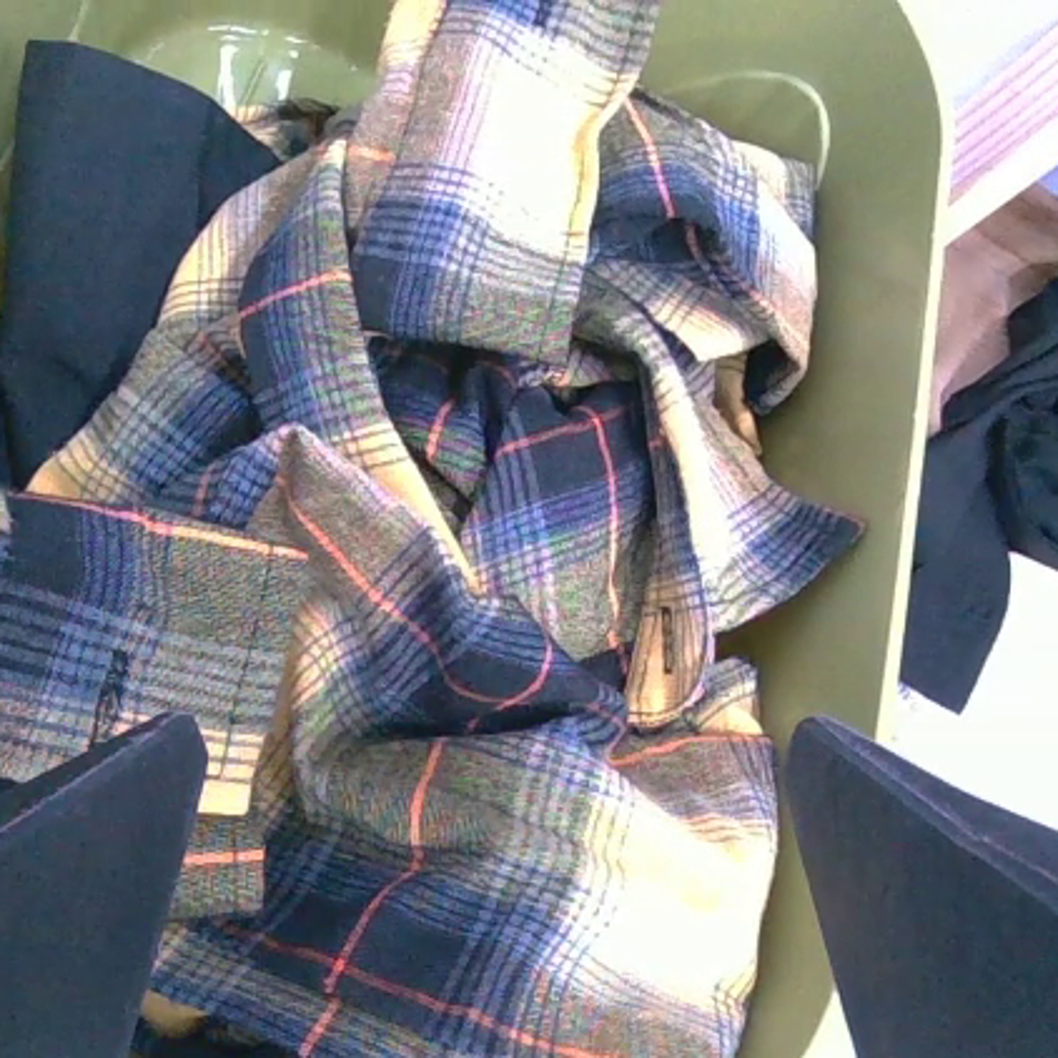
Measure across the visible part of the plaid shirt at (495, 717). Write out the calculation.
Real span ≈ 23.7 cm
Opposite edges: (170, 284), (739, 1042)
Span in the image = √((739 - 170)² + (1042 - 284)²) = 948 px
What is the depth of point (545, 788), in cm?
22.6
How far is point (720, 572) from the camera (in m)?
0.25
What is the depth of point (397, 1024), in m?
0.19
